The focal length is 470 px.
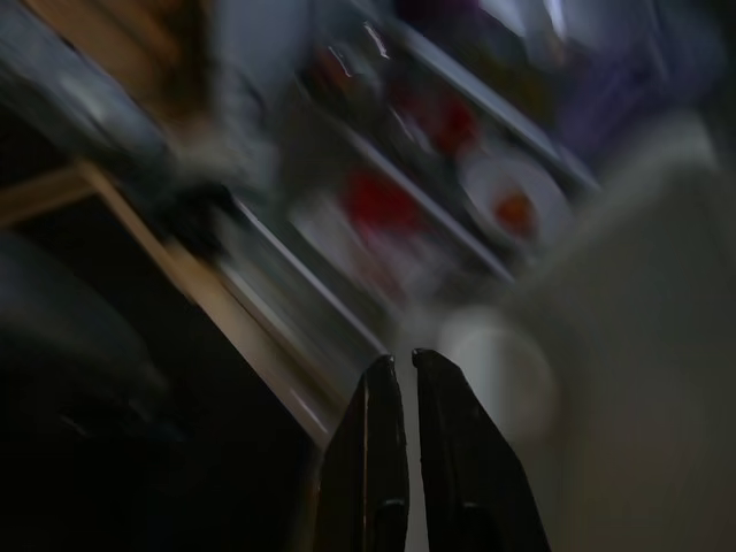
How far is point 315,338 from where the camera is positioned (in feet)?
2.848

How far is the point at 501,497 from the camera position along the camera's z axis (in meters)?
0.067

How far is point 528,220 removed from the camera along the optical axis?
1.981 ft

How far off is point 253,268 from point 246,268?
0.049ft

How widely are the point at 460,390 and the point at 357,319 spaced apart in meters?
0.742

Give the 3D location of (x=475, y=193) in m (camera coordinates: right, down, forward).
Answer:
(0.140, -0.101, 0.613)

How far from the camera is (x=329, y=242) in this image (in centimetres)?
79.1

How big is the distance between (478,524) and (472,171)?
1.899 ft

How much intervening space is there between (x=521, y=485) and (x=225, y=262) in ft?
2.921

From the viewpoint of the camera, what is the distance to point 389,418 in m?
0.080

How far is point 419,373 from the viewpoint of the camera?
94 mm

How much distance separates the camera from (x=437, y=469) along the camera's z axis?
0.237ft

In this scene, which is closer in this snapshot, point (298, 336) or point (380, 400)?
point (380, 400)

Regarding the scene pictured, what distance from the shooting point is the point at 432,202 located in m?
0.650

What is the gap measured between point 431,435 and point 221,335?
3.364 feet

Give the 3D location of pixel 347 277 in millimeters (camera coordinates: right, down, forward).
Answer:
(-35, 11, 791)

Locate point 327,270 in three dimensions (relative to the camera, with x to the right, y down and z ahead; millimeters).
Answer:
(-72, 0, 813)

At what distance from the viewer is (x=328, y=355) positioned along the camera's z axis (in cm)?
86.9
